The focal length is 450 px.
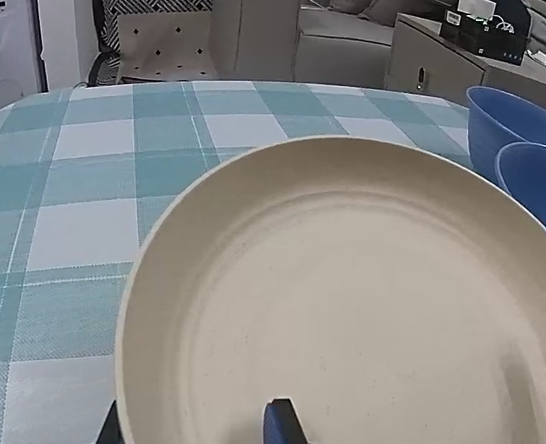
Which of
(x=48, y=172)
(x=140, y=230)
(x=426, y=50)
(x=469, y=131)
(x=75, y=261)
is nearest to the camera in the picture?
(x=75, y=261)

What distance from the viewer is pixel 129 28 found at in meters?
1.835

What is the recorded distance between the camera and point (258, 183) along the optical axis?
0.172 meters

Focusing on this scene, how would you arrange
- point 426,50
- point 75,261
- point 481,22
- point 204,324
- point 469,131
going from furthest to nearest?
point 426,50 > point 481,22 > point 469,131 > point 75,261 > point 204,324

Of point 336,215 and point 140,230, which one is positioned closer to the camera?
point 336,215

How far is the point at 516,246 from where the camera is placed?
7.35 inches

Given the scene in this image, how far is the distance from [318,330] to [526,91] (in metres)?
0.918

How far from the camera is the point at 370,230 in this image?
0.185 m

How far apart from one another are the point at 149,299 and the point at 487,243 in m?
0.153

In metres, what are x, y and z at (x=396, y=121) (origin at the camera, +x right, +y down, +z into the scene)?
(0.153, -0.126, 0.524)

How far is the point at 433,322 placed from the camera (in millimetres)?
164

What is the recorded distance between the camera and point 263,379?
5.29 inches

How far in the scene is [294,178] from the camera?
7.14 inches

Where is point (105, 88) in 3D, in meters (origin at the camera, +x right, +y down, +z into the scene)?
(-0.201, -0.174, 0.509)

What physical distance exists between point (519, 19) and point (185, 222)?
1807 millimetres

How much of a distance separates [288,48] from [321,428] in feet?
4.350

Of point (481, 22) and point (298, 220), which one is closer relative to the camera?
point (298, 220)

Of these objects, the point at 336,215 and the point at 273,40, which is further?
the point at 273,40

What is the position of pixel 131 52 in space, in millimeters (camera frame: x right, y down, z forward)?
(-629, -821, 1907)

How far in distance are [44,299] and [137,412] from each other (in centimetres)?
16.9

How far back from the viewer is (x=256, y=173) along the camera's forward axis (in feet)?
0.560

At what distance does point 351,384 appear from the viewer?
13.9cm

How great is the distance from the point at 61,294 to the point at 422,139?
0.419 m
